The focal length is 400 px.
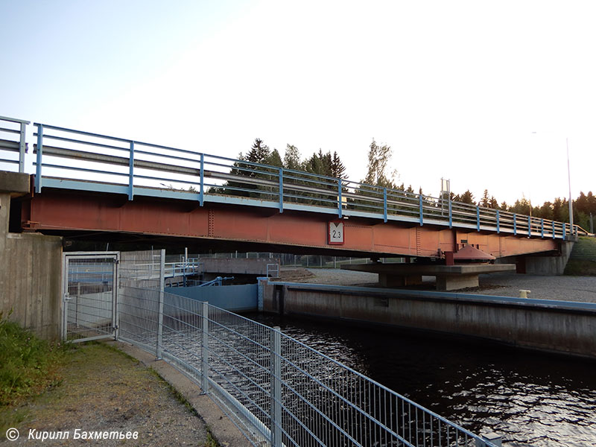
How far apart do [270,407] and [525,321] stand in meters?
15.3

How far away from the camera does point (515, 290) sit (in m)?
22.4

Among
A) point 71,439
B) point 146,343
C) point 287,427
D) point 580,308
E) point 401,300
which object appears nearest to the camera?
point 71,439

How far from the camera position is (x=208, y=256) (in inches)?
1834

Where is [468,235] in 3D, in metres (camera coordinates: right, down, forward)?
(9.12, 0.66, 21.22)

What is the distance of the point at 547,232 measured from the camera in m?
30.8

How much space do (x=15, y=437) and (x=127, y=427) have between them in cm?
130

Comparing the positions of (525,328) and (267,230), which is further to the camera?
(525,328)

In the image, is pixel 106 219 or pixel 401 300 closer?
pixel 106 219

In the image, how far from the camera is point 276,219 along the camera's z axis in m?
13.6

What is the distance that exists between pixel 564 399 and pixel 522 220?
74.1ft

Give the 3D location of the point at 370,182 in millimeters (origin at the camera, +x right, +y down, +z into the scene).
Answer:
(9542, -5431, 52031)

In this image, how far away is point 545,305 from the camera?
1583cm

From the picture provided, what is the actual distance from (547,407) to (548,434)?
6.01ft

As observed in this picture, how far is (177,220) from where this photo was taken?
11.6 meters

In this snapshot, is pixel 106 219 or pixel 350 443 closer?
pixel 350 443

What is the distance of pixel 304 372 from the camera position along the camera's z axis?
4258mm

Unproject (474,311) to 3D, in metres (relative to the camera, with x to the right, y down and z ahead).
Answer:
(8.08, 4.05, 18.17)

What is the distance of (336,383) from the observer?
38.7 feet

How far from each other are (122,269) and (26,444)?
6.29 meters

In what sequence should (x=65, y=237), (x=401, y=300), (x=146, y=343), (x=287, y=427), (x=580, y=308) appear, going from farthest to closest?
(x=401, y=300) > (x=580, y=308) > (x=65, y=237) > (x=146, y=343) > (x=287, y=427)

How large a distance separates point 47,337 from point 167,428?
196 inches

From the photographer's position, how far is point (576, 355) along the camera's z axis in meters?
14.9
